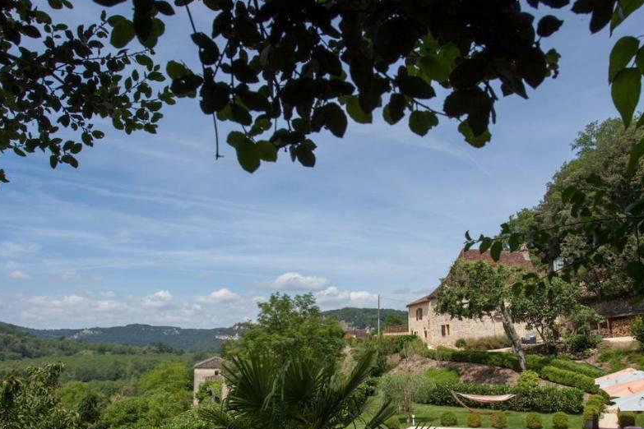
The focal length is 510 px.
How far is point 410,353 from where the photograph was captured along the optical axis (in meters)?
31.9

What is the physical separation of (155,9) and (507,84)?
1.11 meters

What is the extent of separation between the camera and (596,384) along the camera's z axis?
15531 mm

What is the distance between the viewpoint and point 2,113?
11.8ft

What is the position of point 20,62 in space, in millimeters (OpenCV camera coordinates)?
(-1586, -790, 2888)

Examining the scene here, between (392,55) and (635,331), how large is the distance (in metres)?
27.5

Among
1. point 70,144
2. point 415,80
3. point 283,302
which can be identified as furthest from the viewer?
point 283,302

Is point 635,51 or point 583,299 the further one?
point 583,299

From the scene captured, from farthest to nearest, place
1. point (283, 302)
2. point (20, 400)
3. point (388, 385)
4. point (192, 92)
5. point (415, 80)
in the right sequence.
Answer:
point (283, 302), point (388, 385), point (20, 400), point (192, 92), point (415, 80)

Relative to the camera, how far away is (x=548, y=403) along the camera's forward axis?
18.5m

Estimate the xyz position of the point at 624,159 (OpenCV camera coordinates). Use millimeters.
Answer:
(18107, -3248, 29808)

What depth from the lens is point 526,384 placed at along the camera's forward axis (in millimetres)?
20349

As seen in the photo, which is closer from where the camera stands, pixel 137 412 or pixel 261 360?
pixel 261 360

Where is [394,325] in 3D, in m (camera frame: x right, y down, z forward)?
(8.14, 12.50, 55.22)

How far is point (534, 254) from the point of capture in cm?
287

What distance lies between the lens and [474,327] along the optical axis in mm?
35775

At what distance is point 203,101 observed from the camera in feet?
5.14

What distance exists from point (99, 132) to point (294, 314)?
93.6 ft

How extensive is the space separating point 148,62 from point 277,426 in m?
3.30

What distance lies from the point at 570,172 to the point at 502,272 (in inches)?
760

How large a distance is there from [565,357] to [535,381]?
232 inches

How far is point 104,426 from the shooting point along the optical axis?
23.5m
